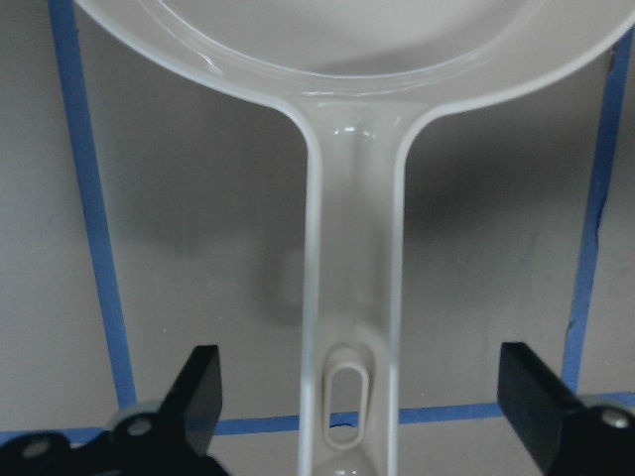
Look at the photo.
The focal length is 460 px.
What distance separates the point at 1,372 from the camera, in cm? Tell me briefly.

I'd estimate 23.1 cm.

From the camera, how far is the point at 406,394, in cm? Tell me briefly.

25.0 cm or so.

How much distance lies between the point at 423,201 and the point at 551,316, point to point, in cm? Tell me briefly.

Just about 9.6 cm.

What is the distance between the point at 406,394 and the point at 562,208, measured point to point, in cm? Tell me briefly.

Estimated: 12.4 cm.

